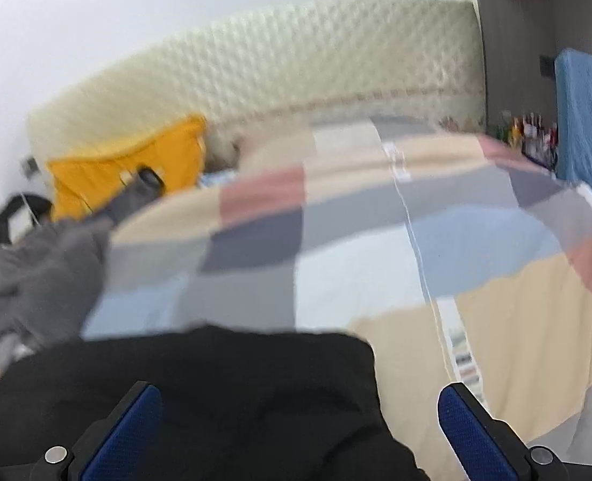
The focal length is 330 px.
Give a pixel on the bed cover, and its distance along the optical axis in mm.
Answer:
(514, 316), 337 mm

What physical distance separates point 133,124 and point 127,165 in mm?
180

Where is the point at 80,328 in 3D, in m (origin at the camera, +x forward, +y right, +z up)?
(0.476, -0.379, -0.141)

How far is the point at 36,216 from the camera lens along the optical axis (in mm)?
1144

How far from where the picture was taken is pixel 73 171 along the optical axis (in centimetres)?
95.6

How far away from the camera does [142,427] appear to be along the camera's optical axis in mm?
86

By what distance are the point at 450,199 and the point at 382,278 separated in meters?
0.236

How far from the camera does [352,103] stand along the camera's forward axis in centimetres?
99.6

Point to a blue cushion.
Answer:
(590, 119)

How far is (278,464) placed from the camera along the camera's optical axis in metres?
0.150

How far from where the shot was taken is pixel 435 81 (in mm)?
949

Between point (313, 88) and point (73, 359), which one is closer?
point (73, 359)

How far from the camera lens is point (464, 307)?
14.86 inches

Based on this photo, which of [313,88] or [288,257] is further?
[313,88]

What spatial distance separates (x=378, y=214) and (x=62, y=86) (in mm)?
1290

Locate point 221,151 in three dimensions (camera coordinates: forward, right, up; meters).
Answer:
(1.066, -0.246, 0.302)

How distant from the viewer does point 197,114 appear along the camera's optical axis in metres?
0.950

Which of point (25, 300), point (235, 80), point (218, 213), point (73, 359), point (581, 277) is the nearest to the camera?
point (73, 359)

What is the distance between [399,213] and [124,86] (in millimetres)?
999
